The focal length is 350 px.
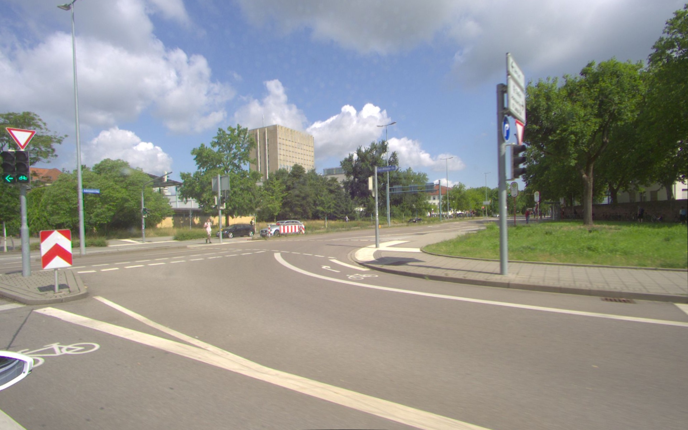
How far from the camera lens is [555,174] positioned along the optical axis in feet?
162

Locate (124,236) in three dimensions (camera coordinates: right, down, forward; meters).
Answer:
(-23.47, 1.51, 37.53)

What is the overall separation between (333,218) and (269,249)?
6316 cm

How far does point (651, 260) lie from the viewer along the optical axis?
9614 millimetres

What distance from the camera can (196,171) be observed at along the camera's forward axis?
48.0 meters

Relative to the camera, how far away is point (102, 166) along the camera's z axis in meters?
35.9

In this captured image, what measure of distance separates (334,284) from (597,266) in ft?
23.3

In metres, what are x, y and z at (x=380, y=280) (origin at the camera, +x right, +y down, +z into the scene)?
(0.93, 1.47, 9.19)

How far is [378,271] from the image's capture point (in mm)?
10843

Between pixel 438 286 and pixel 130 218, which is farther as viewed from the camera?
pixel 130 218

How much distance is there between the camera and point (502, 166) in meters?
8.77

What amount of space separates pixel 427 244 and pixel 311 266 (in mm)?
5964

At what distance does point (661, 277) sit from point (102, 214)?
39759 mm

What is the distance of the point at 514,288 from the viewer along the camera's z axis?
25.9 ft

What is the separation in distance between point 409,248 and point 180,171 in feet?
134

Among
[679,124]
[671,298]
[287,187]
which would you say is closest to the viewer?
[671,298]

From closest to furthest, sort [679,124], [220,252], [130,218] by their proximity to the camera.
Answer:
[220,252], [679,124], [130,218]

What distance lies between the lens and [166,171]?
3025cm

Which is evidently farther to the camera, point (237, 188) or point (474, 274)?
point (237, 188)

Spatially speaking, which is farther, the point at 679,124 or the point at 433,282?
the point at 679,124

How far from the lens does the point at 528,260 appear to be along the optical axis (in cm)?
1048

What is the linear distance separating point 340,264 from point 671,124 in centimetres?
3468

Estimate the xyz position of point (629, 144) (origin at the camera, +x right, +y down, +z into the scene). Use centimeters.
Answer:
(2885, -751, 3555)
